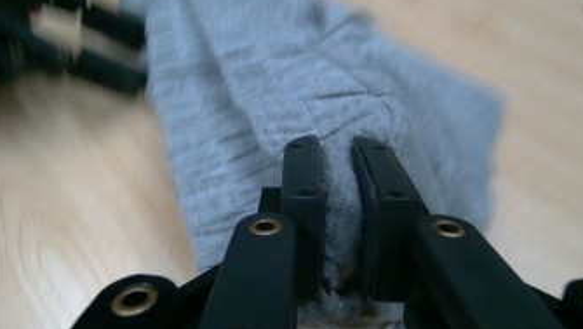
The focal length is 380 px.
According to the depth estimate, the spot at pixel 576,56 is 237 mm from the camera.
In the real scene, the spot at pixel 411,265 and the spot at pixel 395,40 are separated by 211 mm, point to point.
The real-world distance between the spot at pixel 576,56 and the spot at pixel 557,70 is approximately 20 mm.
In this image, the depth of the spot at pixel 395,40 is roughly 254 mm.
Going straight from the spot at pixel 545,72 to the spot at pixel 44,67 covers 295 mm.
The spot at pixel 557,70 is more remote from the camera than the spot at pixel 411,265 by 154 mm.
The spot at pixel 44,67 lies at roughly 205 mm from the camera.
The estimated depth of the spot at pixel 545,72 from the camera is 232 mm.
